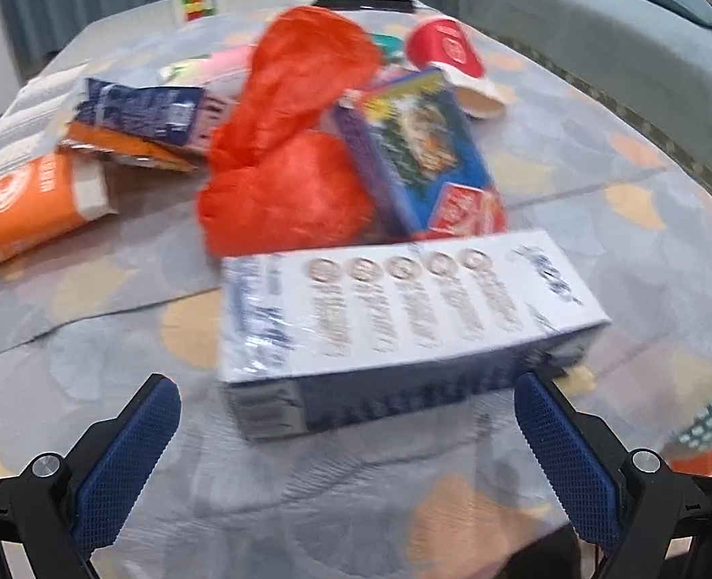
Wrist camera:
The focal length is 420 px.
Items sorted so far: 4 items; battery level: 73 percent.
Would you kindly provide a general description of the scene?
Various packaged items and a crumpled orange-red plastic bag are gathered on a surface covered with a grey patterned cloth. A long carton lies nearest the camera, with a colourful picture box, cups and wrappers behind it. The two jaws of a gripper are visible at the lower left and right.

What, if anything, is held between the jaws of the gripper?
Nothing; the jaws are open.

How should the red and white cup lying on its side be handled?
Grip it lightly to avoid crushing it.

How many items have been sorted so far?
So far, 4 items have been sorted.

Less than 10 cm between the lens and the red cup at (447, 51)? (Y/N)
N

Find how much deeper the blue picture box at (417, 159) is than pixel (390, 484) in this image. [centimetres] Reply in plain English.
From the camera, the blue picture box at (417, 159) is more distant than pixel (390, 484) by 3.5 cm.

